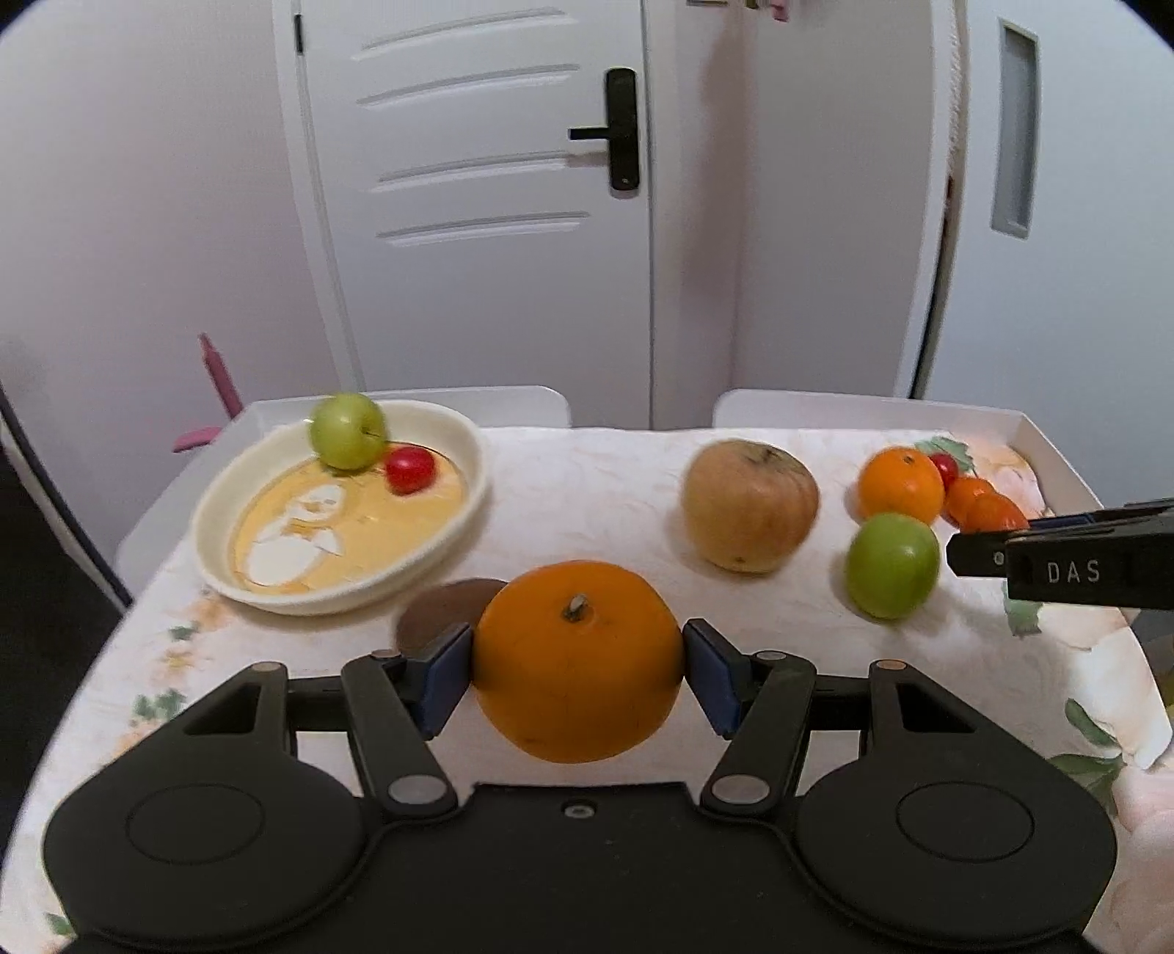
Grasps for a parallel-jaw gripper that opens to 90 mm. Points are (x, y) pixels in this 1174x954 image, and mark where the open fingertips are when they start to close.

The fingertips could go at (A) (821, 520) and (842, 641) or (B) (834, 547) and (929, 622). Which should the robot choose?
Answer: B

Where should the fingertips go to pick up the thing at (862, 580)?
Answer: [[825, 558], [946, 605]]

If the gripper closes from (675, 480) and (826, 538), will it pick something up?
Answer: Yes

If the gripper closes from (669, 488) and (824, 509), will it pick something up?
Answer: Yes

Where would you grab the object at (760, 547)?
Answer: [[671, 492], [825, 529]]

